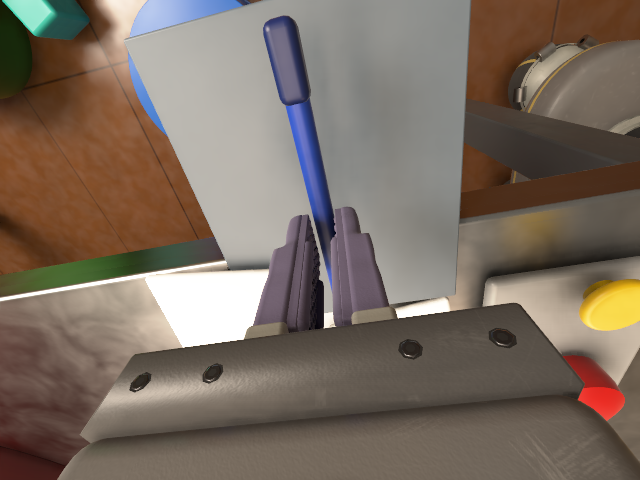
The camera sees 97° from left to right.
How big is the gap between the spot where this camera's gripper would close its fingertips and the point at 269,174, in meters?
0.065

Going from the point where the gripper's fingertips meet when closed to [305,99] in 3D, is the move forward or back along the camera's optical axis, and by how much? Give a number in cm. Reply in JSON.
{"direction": "back", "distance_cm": 3.7}

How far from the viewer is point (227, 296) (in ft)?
0.760

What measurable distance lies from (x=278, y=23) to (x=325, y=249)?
0.100m

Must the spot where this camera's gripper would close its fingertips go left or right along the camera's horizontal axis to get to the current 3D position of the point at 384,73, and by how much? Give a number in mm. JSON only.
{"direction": "right", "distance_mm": 32}

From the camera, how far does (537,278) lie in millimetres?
216

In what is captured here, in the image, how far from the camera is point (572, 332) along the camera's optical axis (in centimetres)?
24.4

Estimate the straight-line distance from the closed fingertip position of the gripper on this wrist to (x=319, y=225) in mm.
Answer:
8

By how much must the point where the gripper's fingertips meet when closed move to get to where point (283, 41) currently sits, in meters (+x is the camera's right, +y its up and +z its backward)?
(-0.017, 0.070, 0.048)

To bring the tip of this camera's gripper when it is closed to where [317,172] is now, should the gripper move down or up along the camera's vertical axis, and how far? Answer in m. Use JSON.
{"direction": "up", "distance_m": 0.028}

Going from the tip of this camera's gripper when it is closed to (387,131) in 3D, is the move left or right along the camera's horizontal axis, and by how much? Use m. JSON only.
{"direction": "right", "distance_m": 0.037}

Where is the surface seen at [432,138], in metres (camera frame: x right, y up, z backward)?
(0.069, 0.062, -0.175)

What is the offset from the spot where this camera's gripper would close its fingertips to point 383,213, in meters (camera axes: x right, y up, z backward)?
(0.042, 0.016, -0.049)

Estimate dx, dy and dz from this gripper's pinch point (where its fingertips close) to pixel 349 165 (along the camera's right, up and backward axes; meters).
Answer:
(0.016, 0.045, -0.031)

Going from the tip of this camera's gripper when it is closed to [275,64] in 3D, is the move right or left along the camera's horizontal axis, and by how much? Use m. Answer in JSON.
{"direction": "left", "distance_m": 0.021}

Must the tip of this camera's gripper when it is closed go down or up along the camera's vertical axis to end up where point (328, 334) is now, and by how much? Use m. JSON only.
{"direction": "down", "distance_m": 0.025}

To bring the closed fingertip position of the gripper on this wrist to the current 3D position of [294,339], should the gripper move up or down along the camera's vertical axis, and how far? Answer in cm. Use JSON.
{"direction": "down", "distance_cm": 2.6}

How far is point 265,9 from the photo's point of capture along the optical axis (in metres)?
0.143
